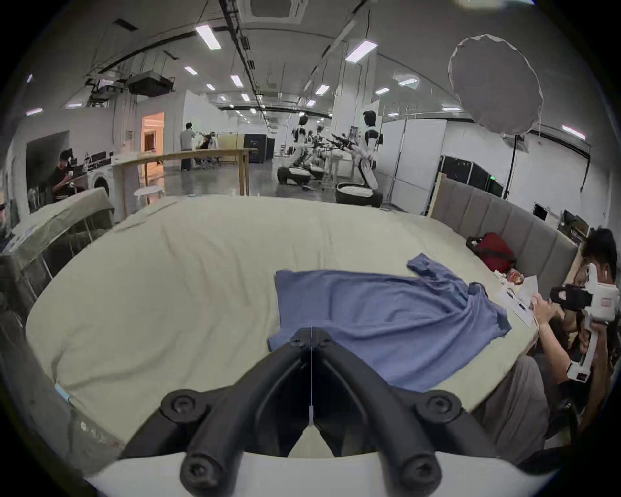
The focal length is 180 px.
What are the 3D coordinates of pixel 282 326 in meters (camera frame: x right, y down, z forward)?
(-0.049, 0.136, 0.302)

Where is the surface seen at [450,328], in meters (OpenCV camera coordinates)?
(0.317, 0.180, 0.313)

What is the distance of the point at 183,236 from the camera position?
539mm

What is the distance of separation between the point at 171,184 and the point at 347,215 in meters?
4.703

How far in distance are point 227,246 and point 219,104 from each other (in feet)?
28.481

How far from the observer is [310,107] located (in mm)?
6682

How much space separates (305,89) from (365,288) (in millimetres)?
9207

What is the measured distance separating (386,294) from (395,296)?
2.4cm

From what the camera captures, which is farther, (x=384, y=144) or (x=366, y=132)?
(x=384, y=144)

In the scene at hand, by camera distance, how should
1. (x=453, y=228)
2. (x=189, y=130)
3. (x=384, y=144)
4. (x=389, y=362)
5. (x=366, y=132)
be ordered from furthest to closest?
(x=189, y=130), (x=384, y=144), (x=366, y=132), (x=453, y=228), (x=389, y=362)

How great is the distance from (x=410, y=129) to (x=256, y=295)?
373.1 cm

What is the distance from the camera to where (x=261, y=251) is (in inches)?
20.64

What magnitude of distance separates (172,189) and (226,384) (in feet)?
14.840

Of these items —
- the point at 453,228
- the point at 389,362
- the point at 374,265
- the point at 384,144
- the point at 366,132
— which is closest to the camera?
the point at 389,362

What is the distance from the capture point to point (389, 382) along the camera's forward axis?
0.214 meters

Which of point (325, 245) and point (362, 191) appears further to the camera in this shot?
point (362, 191)

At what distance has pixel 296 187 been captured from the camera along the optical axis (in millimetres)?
3704

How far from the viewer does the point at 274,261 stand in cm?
48.8

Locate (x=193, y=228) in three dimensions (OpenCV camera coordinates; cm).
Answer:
(-43.8, -7.8, 59.8)

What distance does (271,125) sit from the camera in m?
6.621

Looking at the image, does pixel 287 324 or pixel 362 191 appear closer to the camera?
pixel 287 324

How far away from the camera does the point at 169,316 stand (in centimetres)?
27.2

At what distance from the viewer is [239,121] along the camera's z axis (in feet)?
20.320
